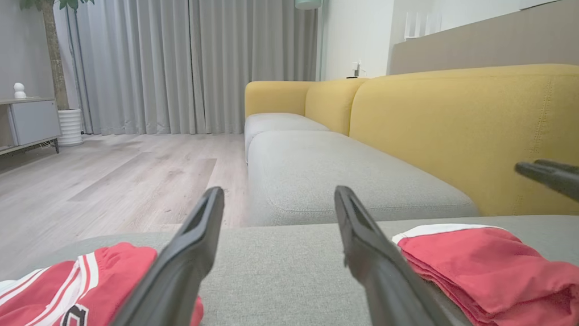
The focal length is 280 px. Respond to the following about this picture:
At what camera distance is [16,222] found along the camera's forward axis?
1187 millimetres

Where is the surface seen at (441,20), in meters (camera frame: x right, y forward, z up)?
(0.943, 1.769, 0.890)

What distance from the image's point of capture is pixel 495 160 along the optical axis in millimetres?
721

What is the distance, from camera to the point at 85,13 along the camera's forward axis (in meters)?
3.12

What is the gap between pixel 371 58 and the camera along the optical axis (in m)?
2.13

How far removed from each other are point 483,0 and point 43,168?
3044 mm

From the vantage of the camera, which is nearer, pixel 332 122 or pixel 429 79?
pixel 429 79

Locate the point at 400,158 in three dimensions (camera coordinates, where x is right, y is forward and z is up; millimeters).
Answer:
(453, 1155, 18)

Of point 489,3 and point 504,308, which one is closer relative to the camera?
point 504,308

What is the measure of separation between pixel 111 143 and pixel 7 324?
3162 mm

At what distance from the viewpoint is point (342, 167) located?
0.86 metres

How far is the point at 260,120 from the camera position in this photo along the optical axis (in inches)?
87.19

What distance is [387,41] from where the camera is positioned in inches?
73.69

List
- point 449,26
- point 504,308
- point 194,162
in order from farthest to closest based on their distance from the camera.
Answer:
point 194,162 → point 449,26 → point 504,308

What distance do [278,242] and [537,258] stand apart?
30.9 cm

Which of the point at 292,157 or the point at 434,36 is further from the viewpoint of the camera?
the point at 434,36

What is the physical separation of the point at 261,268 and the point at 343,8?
113.31 inches

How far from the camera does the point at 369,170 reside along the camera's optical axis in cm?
84.5

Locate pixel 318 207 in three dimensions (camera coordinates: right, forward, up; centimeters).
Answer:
(6.7, 64.6, -10.5)

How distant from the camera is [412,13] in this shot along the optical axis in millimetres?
1821

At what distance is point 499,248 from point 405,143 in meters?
0.87

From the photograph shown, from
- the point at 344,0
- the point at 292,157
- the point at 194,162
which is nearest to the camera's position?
the point at 292,157

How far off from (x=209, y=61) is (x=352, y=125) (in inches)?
98.54
